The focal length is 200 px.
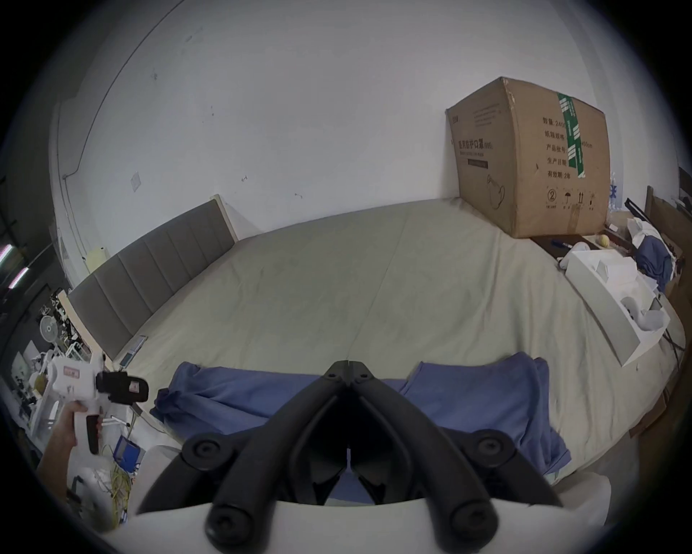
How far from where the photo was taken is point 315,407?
2.51 inches

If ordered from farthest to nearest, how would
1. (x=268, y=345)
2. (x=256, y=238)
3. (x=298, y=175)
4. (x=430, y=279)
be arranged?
(x=256, y=238), (x=298, y=175), (x=430, y=279), (x=268, y=345)

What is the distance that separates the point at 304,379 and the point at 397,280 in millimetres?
297

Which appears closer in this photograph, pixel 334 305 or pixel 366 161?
pixel 334 305

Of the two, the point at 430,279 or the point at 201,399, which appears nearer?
the point at 201,399

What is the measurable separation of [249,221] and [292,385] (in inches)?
51.39

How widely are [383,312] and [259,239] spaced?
102.3cm

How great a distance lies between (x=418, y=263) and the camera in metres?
0.505

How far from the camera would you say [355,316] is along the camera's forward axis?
1.314 ft

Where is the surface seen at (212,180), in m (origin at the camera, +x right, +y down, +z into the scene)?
(-0.953, -0.692, 1.162)

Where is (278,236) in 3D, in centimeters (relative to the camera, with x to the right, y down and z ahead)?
(-37.3, -23.0, 109.0)

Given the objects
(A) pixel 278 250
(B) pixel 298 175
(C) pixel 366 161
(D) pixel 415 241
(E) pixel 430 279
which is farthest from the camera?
(B) pixel 298 175

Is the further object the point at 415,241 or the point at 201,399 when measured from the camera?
the point at 415,241

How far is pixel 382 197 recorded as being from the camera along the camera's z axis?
3.588 ft

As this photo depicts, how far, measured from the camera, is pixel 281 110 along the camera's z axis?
0.879m

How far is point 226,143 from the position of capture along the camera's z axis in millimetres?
1005

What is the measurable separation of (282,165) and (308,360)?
3.734 ft

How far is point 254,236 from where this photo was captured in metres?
1.361

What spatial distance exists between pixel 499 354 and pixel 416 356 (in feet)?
0.435

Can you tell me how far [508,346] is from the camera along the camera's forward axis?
241 millimetres

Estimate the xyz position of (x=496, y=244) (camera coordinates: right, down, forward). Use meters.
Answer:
(0.435, -0.094, 0.483)

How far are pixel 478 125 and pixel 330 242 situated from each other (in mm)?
746

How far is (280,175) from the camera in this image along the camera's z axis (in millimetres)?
1105
